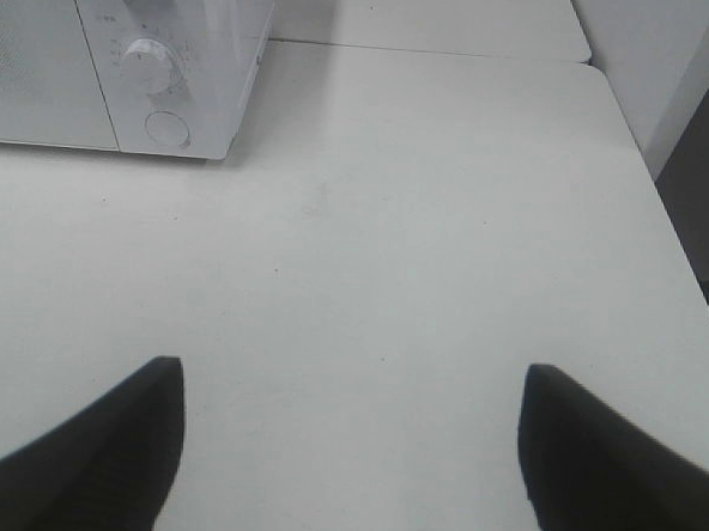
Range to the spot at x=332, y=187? 52.6 cm.
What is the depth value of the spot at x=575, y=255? 48.6 cm.
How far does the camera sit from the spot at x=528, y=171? 55.3 cm.
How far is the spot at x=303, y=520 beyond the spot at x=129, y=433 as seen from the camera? 25.5 cm.
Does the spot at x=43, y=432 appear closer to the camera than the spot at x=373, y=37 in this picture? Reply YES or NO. YES.
